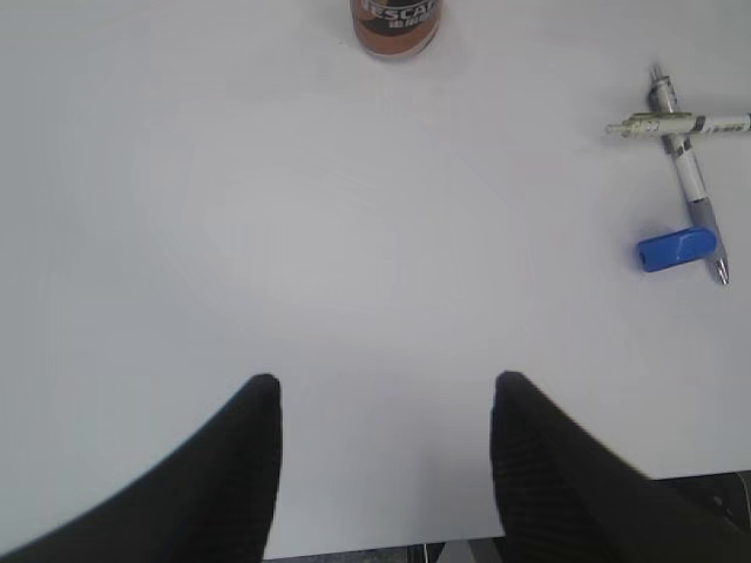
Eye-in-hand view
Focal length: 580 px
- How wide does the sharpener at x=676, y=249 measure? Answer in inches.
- 0.7 inches
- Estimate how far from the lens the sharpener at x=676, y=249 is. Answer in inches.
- 13.3 inches
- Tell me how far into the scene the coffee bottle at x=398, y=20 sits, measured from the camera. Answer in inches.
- 13.2 inches
